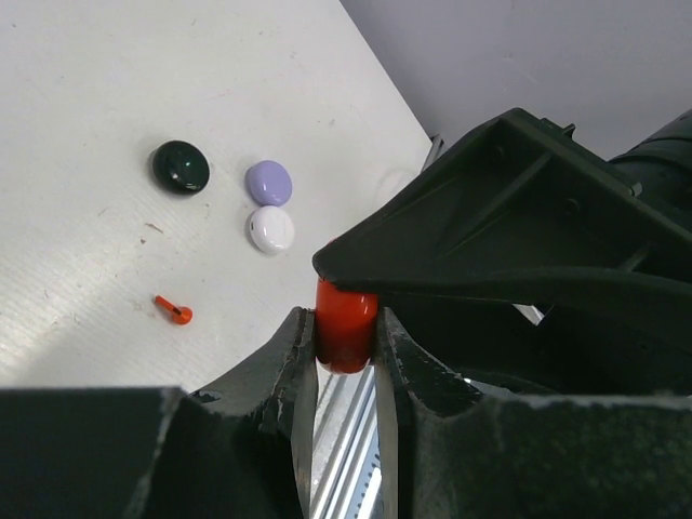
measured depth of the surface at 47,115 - 31.2 centimeters.
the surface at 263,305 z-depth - 41.5 centimeters.
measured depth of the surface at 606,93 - 64.0 centimeters.
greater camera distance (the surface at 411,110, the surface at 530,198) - The surface at 411,110.
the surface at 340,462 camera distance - 44.4 centimeters.
